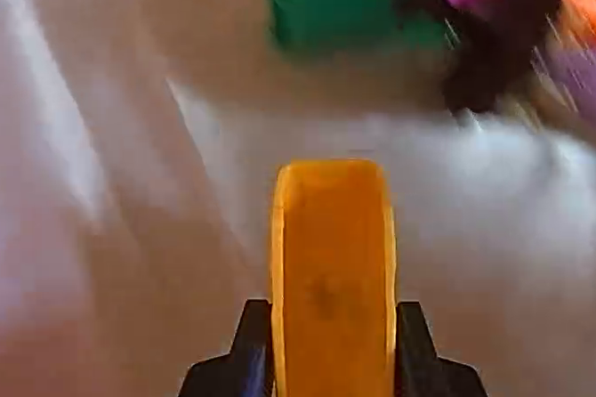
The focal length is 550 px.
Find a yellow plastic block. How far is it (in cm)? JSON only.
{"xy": [331, 228], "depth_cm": 11.1}
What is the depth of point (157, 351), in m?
0.14
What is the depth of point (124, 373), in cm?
13.8
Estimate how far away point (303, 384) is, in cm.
10.3
